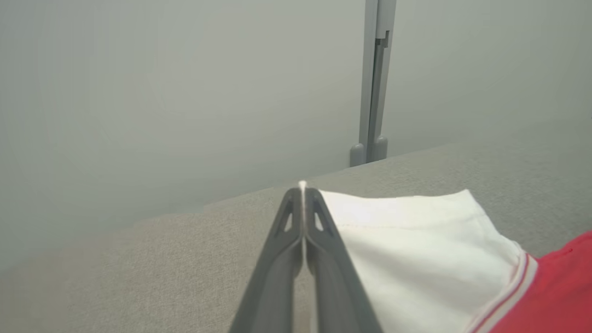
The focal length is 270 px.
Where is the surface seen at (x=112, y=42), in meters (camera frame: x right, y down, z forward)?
(-0.300, -0.203, 0.438)

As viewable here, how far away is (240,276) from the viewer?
27.7 centimetres

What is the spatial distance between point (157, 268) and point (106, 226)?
41.4 centimetres

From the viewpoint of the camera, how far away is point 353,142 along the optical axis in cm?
70.5

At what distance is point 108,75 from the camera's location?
1.516ft

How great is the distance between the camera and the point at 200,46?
48.0cm

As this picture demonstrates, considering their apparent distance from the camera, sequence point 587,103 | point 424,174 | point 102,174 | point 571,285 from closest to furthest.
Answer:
point 571,285
point 424,174
point 102,174
point 587,103

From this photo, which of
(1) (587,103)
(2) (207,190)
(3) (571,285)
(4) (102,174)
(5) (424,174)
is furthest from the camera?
(1) (587,103)

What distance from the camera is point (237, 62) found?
513mm

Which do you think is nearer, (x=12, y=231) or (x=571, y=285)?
(x=571, y=285)

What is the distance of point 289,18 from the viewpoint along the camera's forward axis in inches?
19.54

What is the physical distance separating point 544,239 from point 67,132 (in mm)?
730

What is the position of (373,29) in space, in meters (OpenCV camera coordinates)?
(0.167, -0.295, 0.560)

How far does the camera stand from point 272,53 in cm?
52.4

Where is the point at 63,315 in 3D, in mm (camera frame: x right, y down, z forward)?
(-231, 148, 268)

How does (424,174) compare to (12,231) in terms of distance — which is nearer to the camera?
(424,174)

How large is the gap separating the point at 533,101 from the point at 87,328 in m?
1.162

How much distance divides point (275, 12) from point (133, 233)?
1.404ft

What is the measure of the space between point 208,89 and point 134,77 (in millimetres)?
125

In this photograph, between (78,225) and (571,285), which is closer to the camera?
(571,285)

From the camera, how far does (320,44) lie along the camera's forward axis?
0.540m

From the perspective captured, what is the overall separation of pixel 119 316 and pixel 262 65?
44.7cm

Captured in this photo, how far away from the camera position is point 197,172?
2.026 ft
